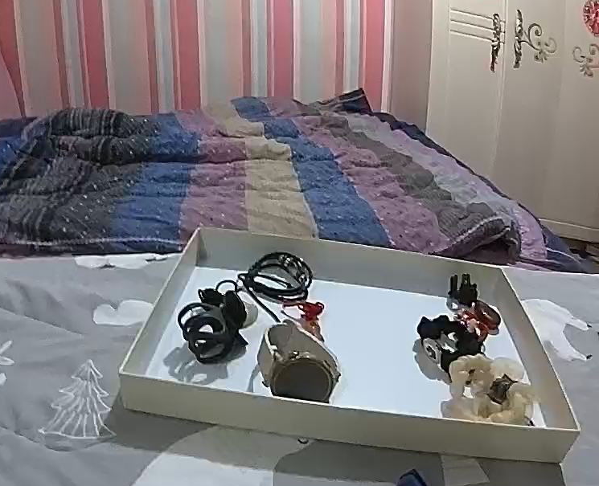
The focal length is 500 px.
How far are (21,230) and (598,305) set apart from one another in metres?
1.206

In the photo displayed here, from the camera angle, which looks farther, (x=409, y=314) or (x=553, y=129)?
(x=553, y=129)

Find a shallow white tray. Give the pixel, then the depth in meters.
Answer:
(315, 418), 0.304 meters

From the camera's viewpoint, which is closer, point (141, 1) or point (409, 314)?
point (409, 314)

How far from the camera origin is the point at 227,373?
1.190 ft

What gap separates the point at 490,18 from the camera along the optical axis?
2.205m

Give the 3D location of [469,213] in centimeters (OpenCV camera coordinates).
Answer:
(45.4, -9.2, 127.0)

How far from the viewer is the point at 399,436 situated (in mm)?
306

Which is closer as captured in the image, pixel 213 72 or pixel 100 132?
pixel 100 132

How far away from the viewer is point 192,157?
1.625m

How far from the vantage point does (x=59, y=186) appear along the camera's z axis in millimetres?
1380

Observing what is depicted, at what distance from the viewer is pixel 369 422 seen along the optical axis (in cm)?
30.2

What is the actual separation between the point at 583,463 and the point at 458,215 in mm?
1006

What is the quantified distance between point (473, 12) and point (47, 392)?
8.236 ft

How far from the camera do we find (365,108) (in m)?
2.875

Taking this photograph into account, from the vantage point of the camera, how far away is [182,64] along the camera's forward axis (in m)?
2.708

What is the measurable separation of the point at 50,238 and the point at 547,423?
1.107 meters

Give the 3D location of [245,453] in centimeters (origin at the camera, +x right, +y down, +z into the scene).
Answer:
(-3.1, 13.3, 29.6)
